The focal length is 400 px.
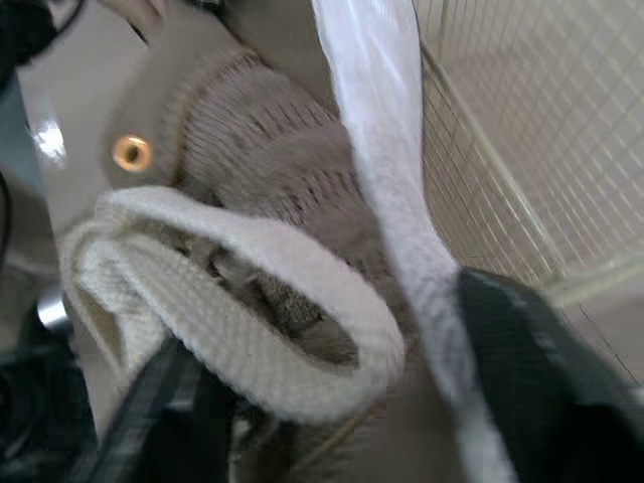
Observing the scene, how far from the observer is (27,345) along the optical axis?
357 mm

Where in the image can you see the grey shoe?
[252,172]

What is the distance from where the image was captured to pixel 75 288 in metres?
0.10

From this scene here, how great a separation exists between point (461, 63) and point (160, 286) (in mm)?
349

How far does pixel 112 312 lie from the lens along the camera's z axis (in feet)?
0.30

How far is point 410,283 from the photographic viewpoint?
95mm

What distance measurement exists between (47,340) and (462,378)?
41.1 cm

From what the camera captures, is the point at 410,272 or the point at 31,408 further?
the point at 31,408

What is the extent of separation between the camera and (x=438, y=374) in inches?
3.48

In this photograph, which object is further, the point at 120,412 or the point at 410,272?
the point at 410,272

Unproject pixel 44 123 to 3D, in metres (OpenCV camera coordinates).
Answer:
(-0.289, -0.127, 0.409)

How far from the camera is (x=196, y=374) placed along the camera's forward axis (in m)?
0.06

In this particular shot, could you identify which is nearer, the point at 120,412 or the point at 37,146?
the point at 120,412

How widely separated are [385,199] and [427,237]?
1.4 cm

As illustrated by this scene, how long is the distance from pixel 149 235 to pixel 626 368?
0.952 ft

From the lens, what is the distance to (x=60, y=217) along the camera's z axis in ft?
1.22

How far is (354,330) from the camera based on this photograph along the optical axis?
2.55 inches

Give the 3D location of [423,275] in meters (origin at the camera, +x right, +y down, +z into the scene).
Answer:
(0.024, 0.007, 0.095)
